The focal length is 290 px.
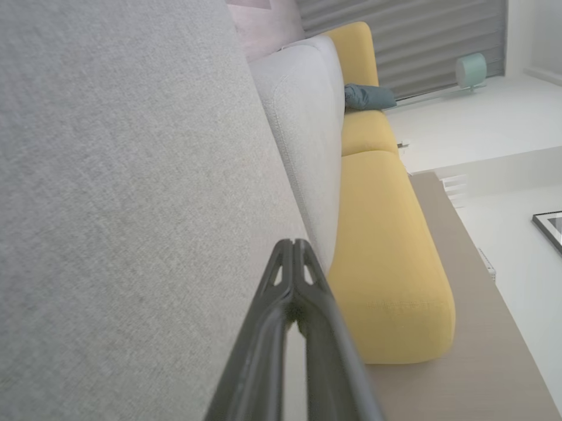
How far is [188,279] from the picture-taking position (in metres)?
0.190

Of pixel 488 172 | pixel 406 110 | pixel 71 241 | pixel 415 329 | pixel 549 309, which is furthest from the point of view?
pixel 406 110

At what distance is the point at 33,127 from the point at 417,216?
3.835 ft

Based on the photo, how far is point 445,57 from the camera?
3188mm

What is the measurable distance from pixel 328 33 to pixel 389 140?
1.443m

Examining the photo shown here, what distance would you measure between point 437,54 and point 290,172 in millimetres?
3520

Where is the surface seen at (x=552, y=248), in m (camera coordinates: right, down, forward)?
(1.437, 0.201, 1.405)

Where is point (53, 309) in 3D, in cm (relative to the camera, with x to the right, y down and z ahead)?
(-9.6, 4.2, 11.9)

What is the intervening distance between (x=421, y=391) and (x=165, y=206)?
985 millimetres

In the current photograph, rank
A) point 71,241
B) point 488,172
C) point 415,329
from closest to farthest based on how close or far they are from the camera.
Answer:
point 71,241 → point 415,329 → point 488,172

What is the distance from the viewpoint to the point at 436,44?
314.8 centimetres

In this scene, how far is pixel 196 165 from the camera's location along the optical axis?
8.62 inches

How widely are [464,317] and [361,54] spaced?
2369 millimetres

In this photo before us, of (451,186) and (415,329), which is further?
(451,186)

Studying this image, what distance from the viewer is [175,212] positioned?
0.624 ft

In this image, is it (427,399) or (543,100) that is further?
(543,100)

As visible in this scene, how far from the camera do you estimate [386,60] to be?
3.326 m

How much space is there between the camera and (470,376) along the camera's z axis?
0.811 metres

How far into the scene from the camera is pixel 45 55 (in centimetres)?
13.2

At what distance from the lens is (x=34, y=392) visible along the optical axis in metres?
0.109

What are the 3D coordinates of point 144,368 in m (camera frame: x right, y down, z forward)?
(-0.074, 0.086, 0.152)

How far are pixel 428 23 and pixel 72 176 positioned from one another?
3.959 meters

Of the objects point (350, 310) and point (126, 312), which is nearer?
point (126, 312)
